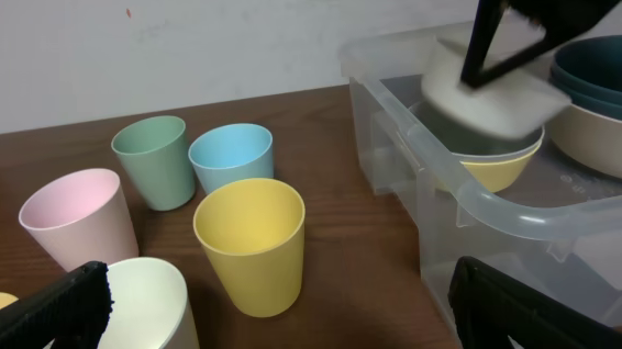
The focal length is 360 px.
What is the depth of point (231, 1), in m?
0.520
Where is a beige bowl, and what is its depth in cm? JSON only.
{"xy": [586, 133], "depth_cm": 30.5}
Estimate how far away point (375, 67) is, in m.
0.366
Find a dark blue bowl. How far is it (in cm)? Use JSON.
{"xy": [586, 67], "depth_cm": 35.7}
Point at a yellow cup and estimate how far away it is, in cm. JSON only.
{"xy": [250, 216], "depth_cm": 28.5}
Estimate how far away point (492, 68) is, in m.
0.247
